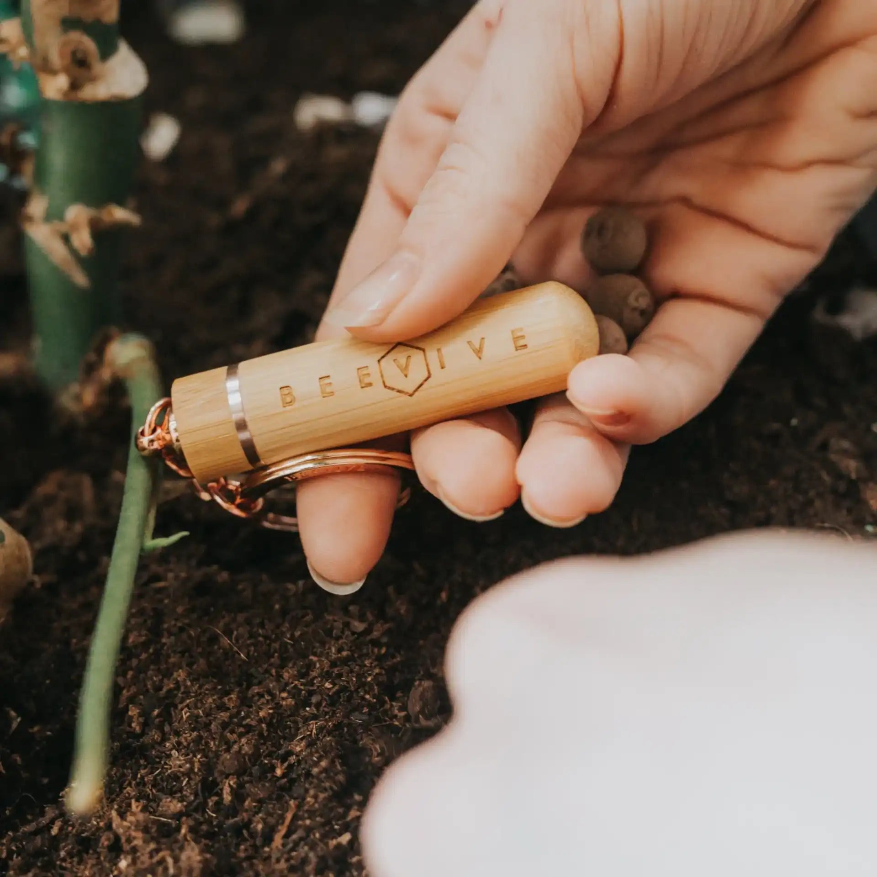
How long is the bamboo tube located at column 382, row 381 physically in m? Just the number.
0.071
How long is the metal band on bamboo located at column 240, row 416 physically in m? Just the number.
0.017
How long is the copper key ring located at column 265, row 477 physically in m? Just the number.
0.047
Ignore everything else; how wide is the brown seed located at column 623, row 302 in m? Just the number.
0.012
